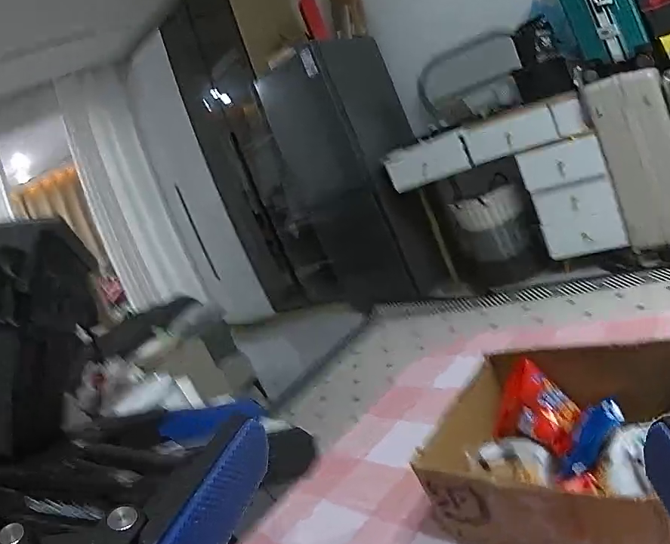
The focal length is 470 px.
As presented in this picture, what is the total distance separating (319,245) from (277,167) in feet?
1.793

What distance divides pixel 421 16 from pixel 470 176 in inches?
37.36

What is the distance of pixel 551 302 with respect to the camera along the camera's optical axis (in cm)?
166.1

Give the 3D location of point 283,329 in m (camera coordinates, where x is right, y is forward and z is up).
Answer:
(-0.362, 3.198, -0.389)

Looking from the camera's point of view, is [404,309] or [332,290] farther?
[332,290]

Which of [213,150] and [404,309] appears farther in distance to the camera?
[213,150]

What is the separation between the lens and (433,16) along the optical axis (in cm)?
217.3

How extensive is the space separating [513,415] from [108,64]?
13.534 feet

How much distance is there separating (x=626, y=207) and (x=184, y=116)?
289.9 cm

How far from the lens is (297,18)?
8.850 ft

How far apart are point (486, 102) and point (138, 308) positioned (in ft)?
9.498

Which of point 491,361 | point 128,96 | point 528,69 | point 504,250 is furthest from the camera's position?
point 128,96

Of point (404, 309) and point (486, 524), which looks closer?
point (486, 524)

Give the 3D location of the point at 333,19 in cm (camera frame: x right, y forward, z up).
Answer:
(-9.0, 250.1, 149.8)

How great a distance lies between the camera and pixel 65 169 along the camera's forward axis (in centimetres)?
427.0

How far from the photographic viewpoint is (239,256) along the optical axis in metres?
3.392

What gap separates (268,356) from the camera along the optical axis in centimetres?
278.9

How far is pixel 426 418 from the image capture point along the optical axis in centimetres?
55.9

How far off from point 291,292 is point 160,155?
158.9 cm

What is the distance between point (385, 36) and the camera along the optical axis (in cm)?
239.6

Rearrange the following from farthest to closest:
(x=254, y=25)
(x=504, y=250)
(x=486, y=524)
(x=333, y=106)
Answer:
(x=254, y=25)
(x=333, y=106)
(x=504, y=250)
(x=486, y=524)

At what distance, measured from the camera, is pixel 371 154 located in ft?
7.445

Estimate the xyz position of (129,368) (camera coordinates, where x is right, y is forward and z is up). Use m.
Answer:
(-0.665, 1.347, -0.286)
